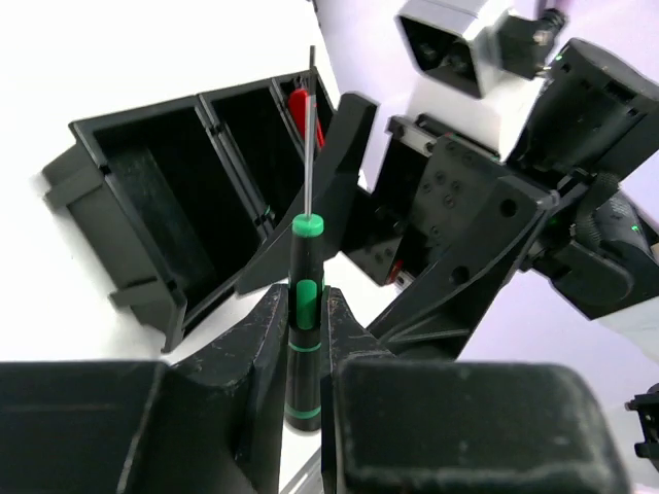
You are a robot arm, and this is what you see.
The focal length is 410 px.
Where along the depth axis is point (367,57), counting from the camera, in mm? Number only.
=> 777
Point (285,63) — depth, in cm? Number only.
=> 62.3
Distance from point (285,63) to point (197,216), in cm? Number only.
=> 34.6
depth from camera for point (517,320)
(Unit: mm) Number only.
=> 746
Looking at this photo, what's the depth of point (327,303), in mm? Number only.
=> 123
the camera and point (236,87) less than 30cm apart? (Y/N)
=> N
